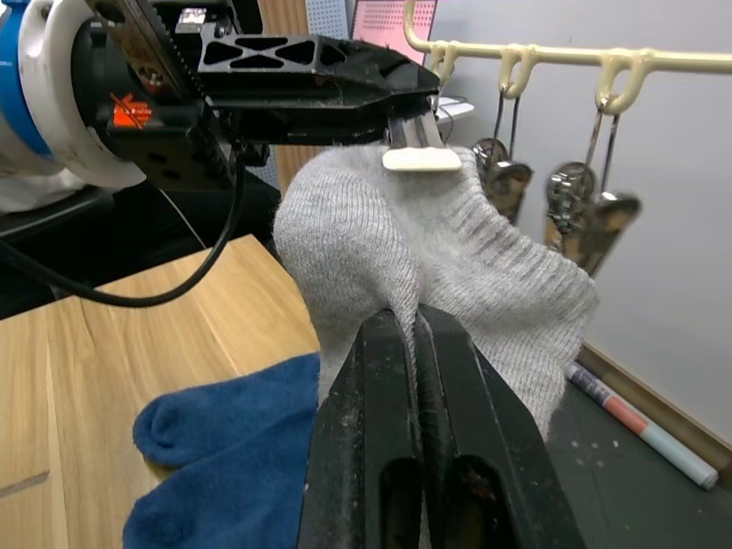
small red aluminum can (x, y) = not visible
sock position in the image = (458, 264)
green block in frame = no
